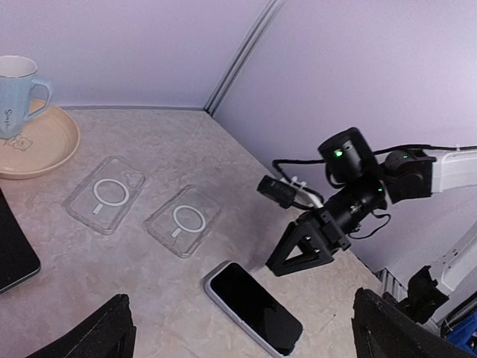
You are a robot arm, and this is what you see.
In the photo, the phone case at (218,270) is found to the left of the gripper.
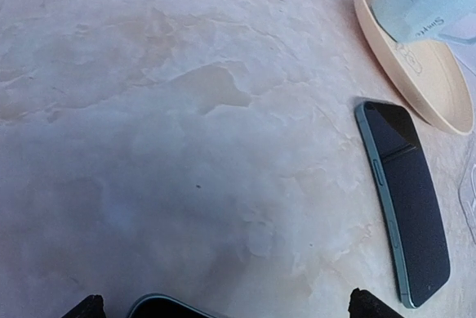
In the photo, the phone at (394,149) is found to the right of the gripper.
